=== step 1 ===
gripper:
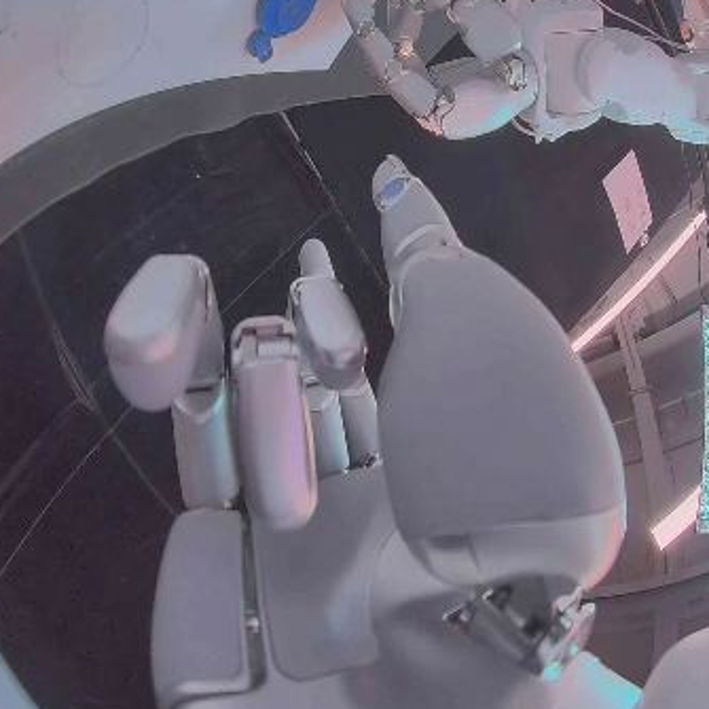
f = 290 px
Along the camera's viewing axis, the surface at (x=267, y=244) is 30.7 in out.
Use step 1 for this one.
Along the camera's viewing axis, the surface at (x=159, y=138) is 8.3 in out.
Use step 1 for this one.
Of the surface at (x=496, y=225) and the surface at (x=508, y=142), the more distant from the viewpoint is the surface at (x=496, y=225).
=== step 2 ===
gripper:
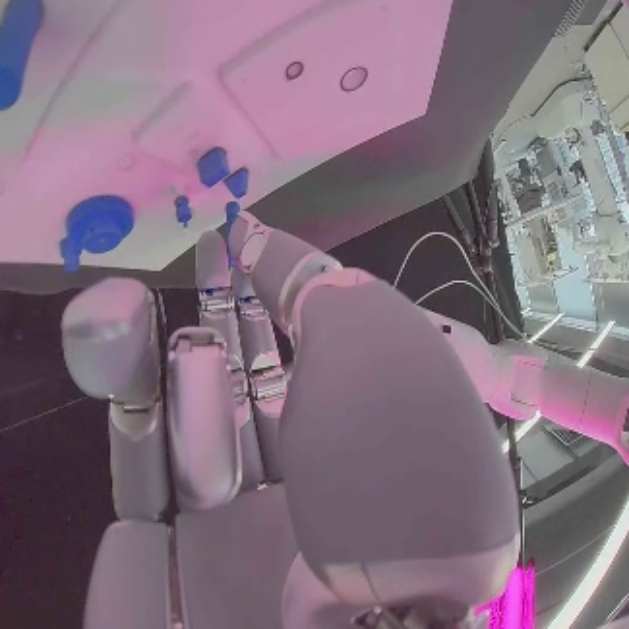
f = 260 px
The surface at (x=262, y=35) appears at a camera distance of 4.5 in.
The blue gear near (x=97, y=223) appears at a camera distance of 6.5 in.
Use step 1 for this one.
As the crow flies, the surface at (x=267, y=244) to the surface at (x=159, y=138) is 22.7 in.
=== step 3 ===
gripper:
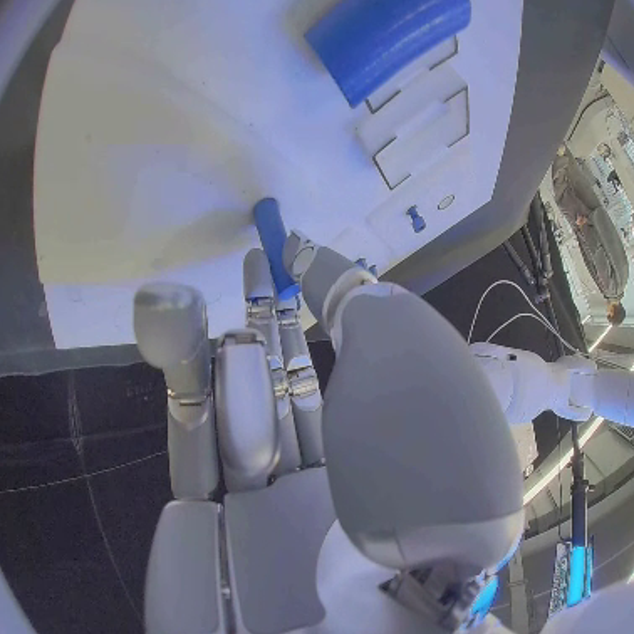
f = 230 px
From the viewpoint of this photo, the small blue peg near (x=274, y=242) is 4.9 in away.
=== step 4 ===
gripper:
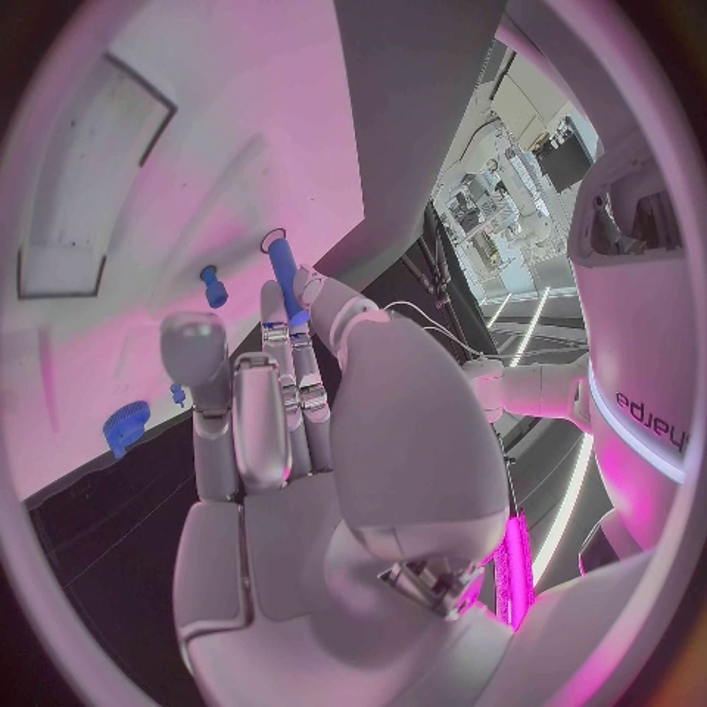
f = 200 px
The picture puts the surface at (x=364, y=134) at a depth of 4.2 in.
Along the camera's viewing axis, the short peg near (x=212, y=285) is 4.2 in out.
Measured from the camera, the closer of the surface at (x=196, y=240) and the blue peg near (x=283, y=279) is the surface at (x=196, y=240).
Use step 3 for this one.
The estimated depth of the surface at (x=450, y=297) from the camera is 26.1 in.
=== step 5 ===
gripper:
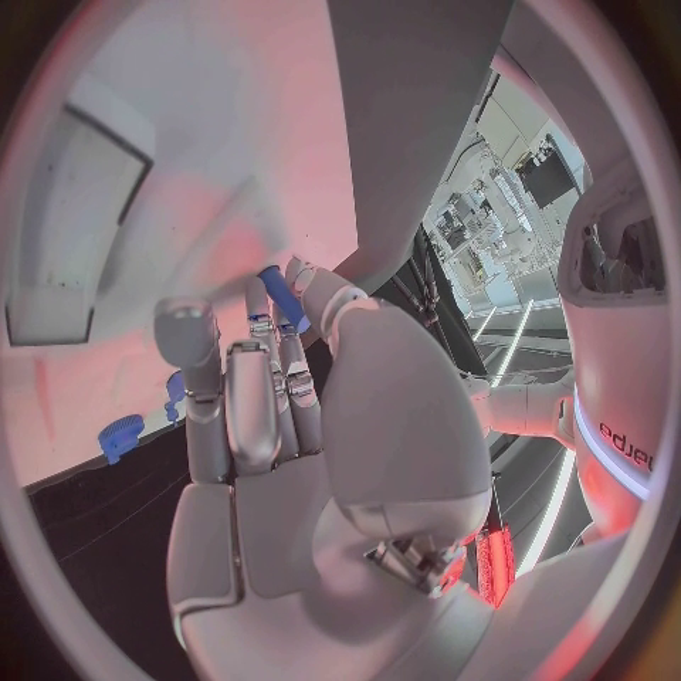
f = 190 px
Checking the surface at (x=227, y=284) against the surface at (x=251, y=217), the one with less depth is the surface at (x=251, y=217).
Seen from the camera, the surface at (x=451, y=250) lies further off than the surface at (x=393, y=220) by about 102.8 in.
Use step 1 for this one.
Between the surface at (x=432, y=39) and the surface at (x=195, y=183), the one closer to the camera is the surface at (x=432, y=39).
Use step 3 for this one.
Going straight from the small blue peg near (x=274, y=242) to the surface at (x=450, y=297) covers 27.9 in.
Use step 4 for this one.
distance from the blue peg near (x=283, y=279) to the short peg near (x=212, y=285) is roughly 1.9 in
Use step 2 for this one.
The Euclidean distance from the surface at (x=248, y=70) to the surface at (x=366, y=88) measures 4.0 in.
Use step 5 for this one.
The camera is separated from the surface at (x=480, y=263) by 103.8 in.
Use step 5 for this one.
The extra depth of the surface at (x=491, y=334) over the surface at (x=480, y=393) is 131.9 in.
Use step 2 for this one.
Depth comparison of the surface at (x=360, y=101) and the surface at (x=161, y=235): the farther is the surface at (x=161, y=235).
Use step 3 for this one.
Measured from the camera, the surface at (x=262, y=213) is 5.1 in away.
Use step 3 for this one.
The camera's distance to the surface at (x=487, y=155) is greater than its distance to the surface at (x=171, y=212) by 2.2 in.
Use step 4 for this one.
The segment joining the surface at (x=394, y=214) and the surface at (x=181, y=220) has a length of 11.2 in.
